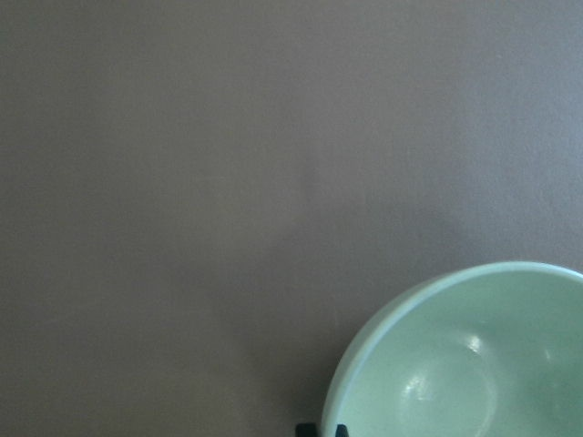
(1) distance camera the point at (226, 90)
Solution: 19.2 centimeters
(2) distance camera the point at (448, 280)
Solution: 17.5 centimeters
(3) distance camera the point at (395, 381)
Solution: 18.5 centimeters
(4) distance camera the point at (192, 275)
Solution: 18.9 centimeters
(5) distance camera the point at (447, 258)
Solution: 20.1 centimeters
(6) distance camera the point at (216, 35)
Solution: 19.2 centimeters
